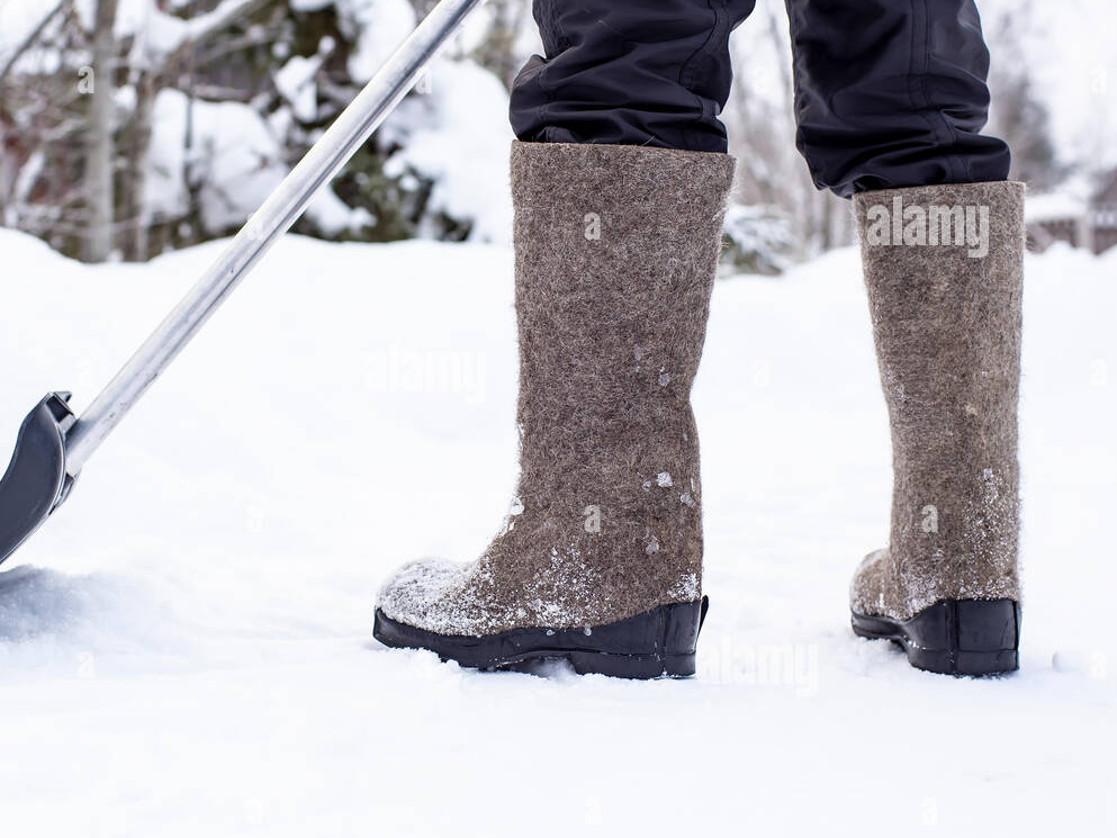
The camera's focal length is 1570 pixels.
<question>will need to grip the gray felt boot at (594, 427), how wide is it
I need it in m.</question>
<answer>around 0.15 metres</answer>
<question>how long is the gray felt boot at (594, 427)
I need it in m.</question>
<answer>around 0.44 metres</answer>
<question>Report the longest visible dimension of the black rubber boot sole at (570, 646). I need it in m.</question>
<answer>around 0.28 metres</answer>
<question>Camera distance of the gray felt boot at (594, 427)? I need it in m.</question>
<answer>around 1.33 metres</answer>
